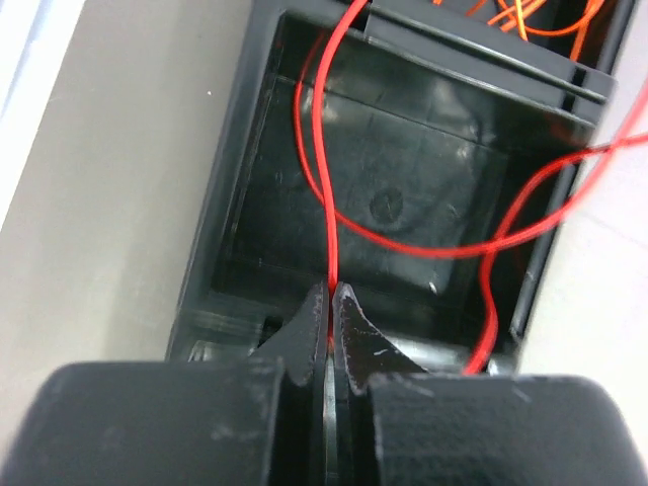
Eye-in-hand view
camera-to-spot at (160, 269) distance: 8 inches
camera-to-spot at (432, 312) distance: 9 inches
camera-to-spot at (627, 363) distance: 11 inches
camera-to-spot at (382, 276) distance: 9 inches
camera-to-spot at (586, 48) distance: 8 inches
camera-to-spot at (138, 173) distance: 8 inches
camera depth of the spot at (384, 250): 9 inches
